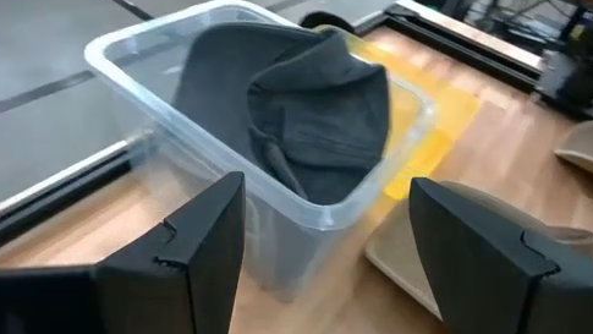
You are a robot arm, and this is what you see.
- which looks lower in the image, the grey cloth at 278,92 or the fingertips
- The fingertips are lower in the image.
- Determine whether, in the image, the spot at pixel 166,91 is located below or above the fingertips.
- In the image, the spot at pixel 166,91 is above the fingertips.
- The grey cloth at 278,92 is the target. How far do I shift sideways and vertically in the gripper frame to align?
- The gripper should go 3.9cm to the left and 4.2cm down.
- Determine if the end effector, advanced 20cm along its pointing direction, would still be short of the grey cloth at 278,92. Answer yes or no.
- yes
